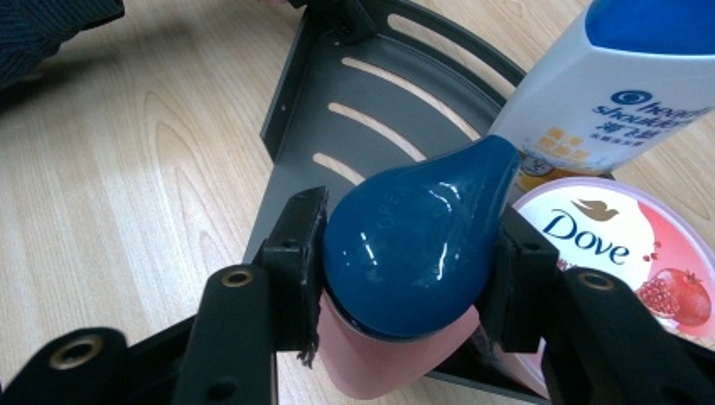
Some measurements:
Which one is closer to the lens, the Dove jar near 612,248 or the glossy dark blue cap near 413,245, in this image?
Answer: the glossy dark blue cap
Which is farther away in this picture, the surface at 653,309 or the surface at 360,41?
Answer: the surface at 360,41
What distance separates the surface at 247,240 from the camera (centimeters)?
Answer: 22.5 centimetres
What's the range from the camera to the surface at 486,83 (centimeters)?
Answer: 25.2 centimetres
Please report the distance between the lens and the surface at 75,145. [centimeters]
Answer: 24.6 centimetres
